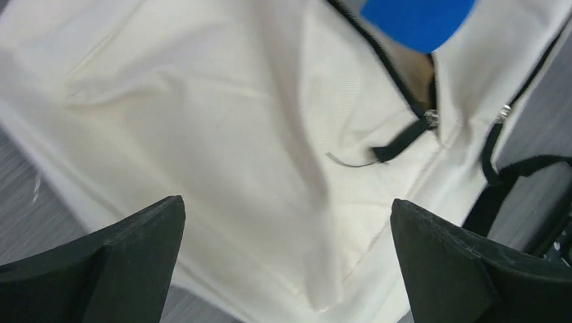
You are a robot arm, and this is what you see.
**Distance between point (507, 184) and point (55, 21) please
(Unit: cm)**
40.0 centimetres

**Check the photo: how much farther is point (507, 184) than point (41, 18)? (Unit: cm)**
9.2 centimetres

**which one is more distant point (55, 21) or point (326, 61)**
point (55, 21)

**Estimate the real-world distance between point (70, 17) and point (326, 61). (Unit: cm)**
18.4 centimetres

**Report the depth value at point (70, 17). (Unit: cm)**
24.6 centimetres

